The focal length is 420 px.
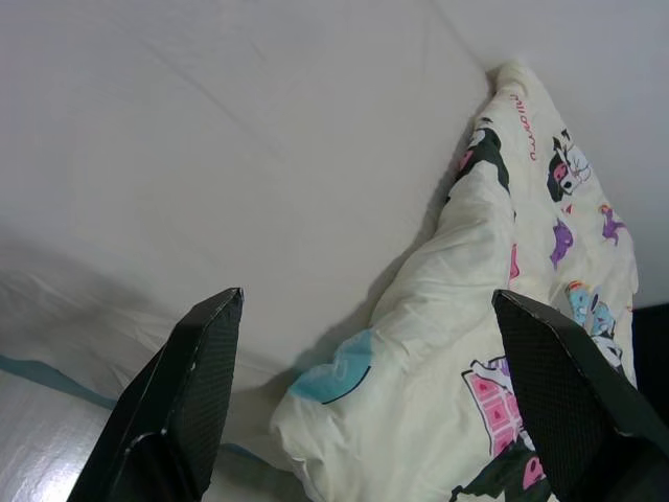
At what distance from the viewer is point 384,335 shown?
0.34 metres

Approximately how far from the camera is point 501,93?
0.77m

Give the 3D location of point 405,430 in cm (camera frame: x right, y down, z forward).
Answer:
(5.5, 15.9, 33.5)

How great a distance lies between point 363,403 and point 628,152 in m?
0.96

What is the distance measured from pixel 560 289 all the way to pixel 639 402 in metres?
0.78

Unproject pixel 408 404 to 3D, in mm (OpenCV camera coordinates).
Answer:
(58, 138, 339)

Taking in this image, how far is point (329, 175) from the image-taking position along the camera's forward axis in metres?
0.43

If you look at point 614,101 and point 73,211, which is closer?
point 73,211

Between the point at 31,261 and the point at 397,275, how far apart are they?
0.31 meters

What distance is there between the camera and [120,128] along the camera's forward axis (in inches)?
12.01

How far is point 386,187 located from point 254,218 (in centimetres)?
18.5

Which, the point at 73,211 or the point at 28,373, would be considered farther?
the point at 28,373

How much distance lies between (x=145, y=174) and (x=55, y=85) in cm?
8.5

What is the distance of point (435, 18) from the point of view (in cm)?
76.4

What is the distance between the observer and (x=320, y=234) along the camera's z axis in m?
0.39

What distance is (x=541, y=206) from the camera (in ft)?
2.30

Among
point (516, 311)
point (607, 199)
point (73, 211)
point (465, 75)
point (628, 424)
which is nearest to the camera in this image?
point (628, 424)

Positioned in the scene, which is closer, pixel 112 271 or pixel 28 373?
pixel 112 271

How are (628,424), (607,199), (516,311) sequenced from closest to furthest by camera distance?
(628,424) < (516,311) < (607,199)

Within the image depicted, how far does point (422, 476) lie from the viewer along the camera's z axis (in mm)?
348

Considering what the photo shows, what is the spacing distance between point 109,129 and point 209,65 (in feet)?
0.40

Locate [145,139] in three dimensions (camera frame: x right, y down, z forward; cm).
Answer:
(-15.2, -7.9, 31.5)

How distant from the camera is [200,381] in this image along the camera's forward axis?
0.253 feet
